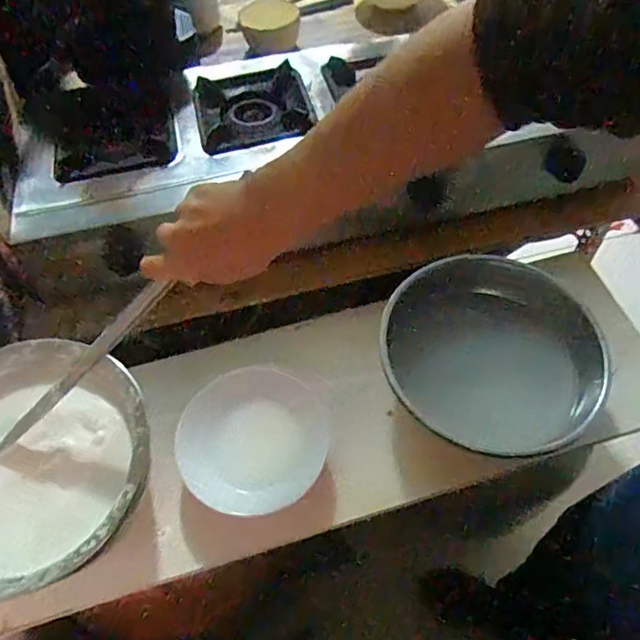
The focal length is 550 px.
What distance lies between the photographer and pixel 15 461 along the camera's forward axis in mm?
592

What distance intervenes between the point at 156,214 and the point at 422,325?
408 millimetres

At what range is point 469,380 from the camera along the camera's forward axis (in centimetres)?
81.7

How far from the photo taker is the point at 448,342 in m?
0.813

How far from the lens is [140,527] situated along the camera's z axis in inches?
25.36

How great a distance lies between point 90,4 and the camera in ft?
2.772

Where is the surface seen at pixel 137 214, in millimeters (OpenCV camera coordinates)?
(-237, -138, 711)

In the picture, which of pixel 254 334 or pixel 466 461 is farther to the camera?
pixel 254 334

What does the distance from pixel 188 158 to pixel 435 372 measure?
0.474m

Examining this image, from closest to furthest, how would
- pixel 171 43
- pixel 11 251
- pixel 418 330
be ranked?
pixel 11 251 < pixel 418 330 < pixel 171 43

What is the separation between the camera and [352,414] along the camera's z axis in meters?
0.718

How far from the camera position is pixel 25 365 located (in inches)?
25.50

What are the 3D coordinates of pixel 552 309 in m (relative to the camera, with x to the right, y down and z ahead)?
(0.326, -0.014, 0.766)

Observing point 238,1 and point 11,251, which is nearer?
point 11,251

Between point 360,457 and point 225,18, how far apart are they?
0.809 meters

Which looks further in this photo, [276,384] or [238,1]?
[238,1]

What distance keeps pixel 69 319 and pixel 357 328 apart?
1.300 ft

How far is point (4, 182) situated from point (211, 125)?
28.5 centimetres

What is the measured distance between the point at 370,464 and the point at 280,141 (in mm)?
459

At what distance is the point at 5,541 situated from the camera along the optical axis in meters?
0.563

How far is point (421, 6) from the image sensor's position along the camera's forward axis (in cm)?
97.7

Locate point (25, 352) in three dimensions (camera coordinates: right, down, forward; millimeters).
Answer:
(-351, 38, 650)

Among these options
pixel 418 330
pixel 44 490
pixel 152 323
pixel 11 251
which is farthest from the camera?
pixel 418 330
